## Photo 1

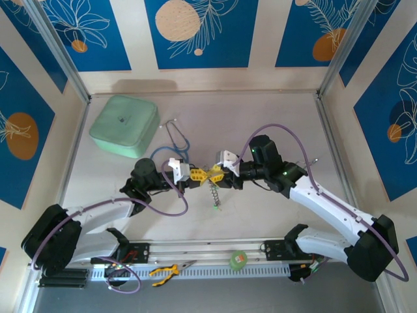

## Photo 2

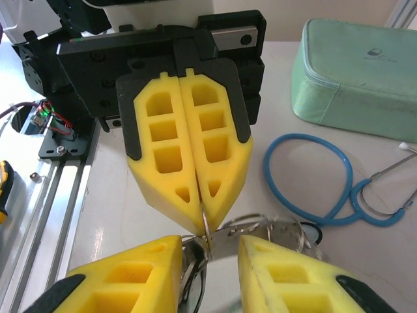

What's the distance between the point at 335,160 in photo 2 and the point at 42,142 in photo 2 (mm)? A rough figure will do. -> 457 mm
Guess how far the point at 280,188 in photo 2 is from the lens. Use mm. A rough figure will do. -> 368 mm
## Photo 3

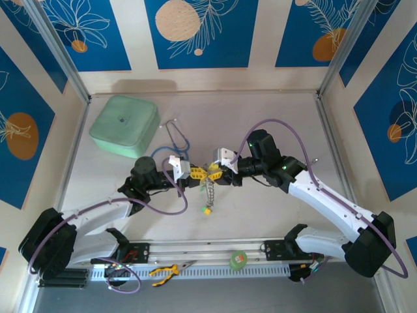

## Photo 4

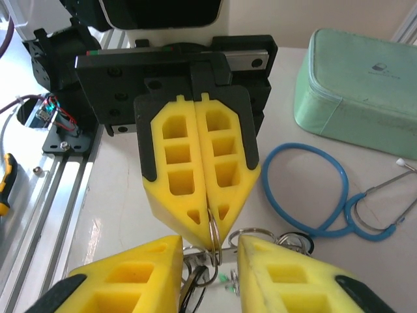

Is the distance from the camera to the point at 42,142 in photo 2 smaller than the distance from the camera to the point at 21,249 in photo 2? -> No
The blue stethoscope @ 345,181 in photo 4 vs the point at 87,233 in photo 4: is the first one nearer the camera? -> No
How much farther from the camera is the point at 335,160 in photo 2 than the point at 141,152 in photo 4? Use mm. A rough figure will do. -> 299 mm
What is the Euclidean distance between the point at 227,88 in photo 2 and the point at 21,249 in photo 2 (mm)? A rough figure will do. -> 327 mm
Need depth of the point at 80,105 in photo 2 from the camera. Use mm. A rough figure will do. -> 388 mm
